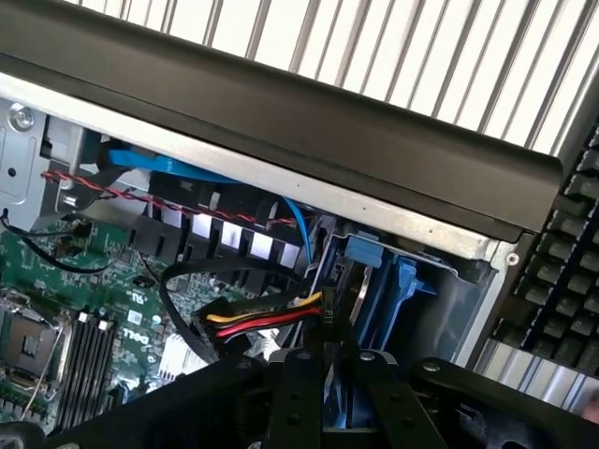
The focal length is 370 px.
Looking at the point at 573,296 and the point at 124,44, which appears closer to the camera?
the point at 124,44

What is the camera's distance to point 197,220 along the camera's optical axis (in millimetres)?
237

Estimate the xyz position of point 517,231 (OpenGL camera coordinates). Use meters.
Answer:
(0.085, -0.001, -0.143)

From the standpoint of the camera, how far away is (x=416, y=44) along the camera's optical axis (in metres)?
0.30

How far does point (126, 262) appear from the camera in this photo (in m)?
0.34

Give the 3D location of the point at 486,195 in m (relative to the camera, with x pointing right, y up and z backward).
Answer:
(0.072, 0.013, -0.142)

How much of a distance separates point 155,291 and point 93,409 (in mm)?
146

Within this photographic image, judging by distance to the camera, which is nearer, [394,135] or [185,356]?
[394,135]

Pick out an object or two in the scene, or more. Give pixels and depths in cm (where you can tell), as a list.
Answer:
- disk (342, 415)
- keyboard (562, 271): 27.4 cm

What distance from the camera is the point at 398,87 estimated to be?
30.8 centimetres

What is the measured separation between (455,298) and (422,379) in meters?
0.10

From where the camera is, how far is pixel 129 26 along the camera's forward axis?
155mm

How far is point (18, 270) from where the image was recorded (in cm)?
35.2

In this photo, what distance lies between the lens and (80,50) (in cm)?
15.4

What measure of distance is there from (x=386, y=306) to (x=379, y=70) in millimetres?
204

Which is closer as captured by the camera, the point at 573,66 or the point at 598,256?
the point at 598,256

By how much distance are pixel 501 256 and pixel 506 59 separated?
228 millimetres

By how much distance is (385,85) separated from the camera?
309mm
